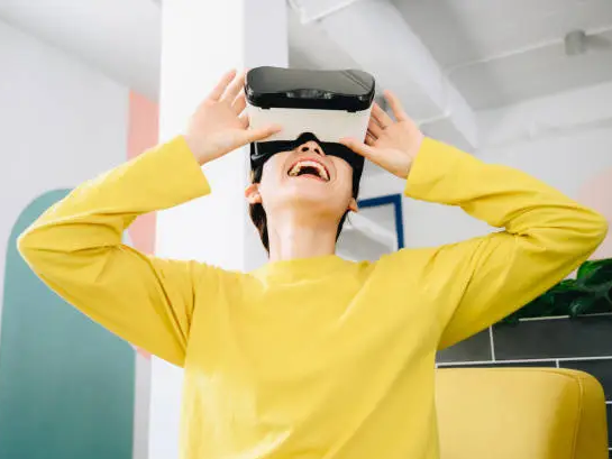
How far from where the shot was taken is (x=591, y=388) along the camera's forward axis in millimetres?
1023

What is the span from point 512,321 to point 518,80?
7.42ft

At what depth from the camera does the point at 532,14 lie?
3.01 metres

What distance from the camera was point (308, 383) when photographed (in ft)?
2.84

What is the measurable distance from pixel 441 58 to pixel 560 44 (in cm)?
66

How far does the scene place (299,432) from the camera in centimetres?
83

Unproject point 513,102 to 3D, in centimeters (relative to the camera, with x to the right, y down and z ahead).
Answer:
(145, -88, 410)

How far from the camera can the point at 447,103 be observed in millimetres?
3665

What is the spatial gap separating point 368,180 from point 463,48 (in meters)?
1.51

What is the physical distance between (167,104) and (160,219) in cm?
38

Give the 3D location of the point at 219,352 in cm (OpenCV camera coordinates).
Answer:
(-13, 19, 92)

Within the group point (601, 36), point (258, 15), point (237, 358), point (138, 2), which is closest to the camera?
point (237, 358)

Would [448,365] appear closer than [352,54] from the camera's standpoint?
Yes

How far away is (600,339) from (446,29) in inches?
76.0

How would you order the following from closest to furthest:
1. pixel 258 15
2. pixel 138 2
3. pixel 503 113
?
pixel 258 15
pixel 138 2
pixel 503 113

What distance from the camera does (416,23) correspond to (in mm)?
3084

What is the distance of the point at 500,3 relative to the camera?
2921mm

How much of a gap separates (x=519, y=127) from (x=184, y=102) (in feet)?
9.36

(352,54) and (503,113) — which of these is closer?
(352,54)

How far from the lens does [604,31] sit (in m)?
3.18

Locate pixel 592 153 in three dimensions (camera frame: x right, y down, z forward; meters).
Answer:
(1.85, -0.49, 3.78)

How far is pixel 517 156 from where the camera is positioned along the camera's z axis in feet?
13.3
